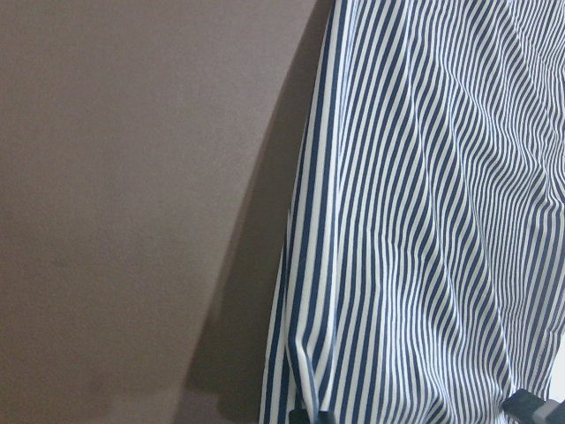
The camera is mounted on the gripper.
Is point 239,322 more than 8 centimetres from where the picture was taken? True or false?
True
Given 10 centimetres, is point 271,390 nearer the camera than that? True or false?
False
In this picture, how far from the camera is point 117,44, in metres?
0.160
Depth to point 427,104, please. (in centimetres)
26.8
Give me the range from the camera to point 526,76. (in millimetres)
364
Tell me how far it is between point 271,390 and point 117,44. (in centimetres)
15.3
